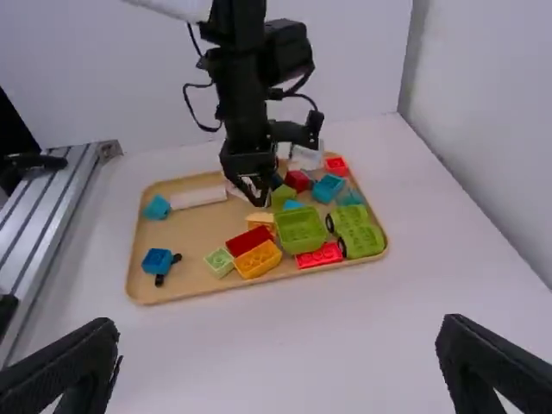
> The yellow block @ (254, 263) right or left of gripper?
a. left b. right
a.
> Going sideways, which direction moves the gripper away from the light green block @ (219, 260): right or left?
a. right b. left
a.
